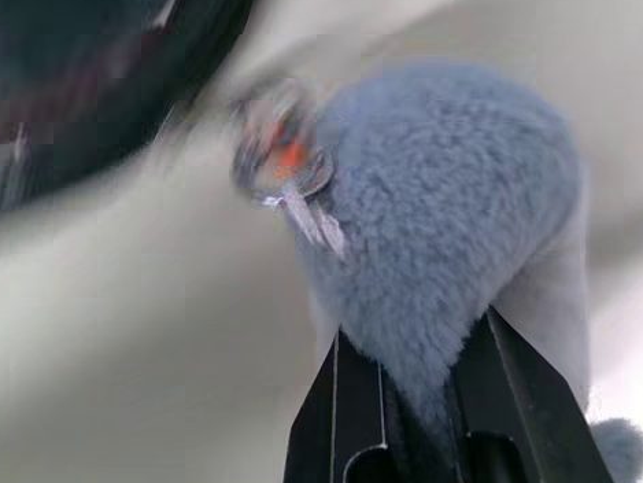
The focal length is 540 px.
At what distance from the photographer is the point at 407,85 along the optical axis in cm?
7.8

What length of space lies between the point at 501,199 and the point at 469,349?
2.0 cm

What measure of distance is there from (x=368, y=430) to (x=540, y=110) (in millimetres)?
54

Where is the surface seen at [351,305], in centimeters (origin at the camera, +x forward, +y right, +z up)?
(7.0, 0.4, -0.8)

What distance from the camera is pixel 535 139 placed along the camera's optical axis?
2.97 inches

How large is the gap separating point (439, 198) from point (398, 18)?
61 mm

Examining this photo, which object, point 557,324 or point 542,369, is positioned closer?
point 542,369

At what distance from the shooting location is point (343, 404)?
6.6 cm

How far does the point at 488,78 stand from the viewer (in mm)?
82

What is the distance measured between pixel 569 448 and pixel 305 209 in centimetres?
4.5

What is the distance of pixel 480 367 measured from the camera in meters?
0.07

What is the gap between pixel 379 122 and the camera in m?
0.08

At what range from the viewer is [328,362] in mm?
70

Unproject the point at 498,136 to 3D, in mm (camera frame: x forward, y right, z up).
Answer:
(74, 24, 14)

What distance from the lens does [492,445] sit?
60 millimetres

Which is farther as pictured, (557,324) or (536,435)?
(557,324)

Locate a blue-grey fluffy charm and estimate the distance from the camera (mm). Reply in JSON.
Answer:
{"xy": [449, 206], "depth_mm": 70}
